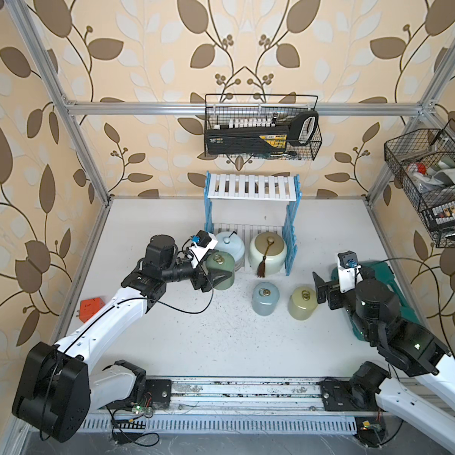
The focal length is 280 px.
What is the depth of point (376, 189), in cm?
119.2
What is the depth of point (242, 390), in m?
0.763
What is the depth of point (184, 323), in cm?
88.8
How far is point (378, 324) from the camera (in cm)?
52.2
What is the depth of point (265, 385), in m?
0.780
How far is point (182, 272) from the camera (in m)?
0.688
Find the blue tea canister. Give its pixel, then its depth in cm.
(265, 295), 84.5 cm
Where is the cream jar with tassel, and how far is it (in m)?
(268, 251), 0.907 m
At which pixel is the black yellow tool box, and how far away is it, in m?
(238, 139), 0.843 m
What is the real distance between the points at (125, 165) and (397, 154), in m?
0.986
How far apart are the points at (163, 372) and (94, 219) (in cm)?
72.2
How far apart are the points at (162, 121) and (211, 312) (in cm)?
67.7
